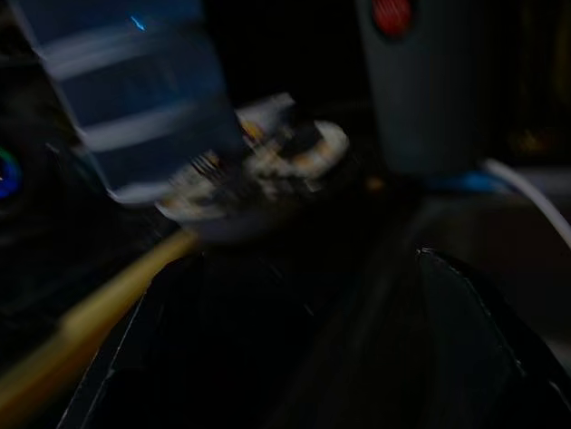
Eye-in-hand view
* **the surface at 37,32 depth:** 48.6 centimeters.
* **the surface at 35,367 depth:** 26.1 centimeters.
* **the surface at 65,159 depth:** 54.4 centimeters.
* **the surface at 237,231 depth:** 30.8 centimeters.
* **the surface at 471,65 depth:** 31.5 centimeters.
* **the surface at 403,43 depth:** 30.4 centimeters.
